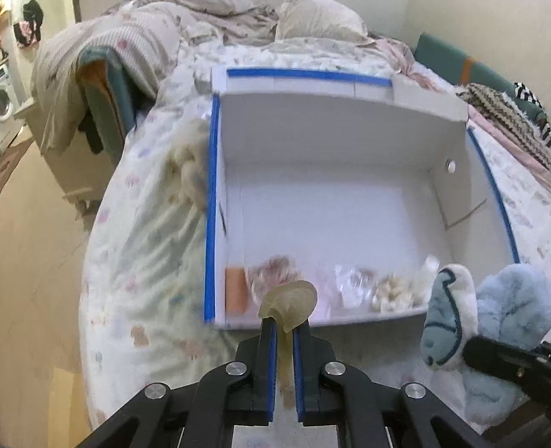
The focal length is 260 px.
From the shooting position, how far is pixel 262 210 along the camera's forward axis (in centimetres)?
33.2

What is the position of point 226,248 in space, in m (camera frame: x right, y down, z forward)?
(-0.058, 0.029, 0.307)

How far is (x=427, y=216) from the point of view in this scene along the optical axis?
348 millimetres

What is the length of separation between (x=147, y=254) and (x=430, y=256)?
1.260 ft

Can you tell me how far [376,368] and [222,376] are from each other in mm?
236

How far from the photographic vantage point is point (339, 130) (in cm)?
31.0

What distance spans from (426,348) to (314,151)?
11.14 inches

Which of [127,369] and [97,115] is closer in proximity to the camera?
[127,369]

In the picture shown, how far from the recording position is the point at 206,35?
85.3cm

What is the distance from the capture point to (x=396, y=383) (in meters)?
0.227

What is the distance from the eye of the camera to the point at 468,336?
108 millimetres

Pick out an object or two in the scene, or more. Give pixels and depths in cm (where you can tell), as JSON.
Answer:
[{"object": "clear bag", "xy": [355, 284]}, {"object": "patterned sheet", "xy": [146, 257], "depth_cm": 30.5}, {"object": "frilly scrunchie", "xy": [272, 271], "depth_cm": 27.7}, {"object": "cream scrunchie", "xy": [393, 295], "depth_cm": 27.0}, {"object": "blue plush toy", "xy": [512, 299]}]

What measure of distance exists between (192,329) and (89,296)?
156 mm

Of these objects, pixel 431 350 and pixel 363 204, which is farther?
pixel 363 204

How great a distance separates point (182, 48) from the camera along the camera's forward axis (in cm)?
77.0

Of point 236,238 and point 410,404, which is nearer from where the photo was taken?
point 410,404

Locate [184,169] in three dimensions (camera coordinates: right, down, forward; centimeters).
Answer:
(-12.3, -7.5, 33.6)

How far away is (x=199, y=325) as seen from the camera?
0.257 metres
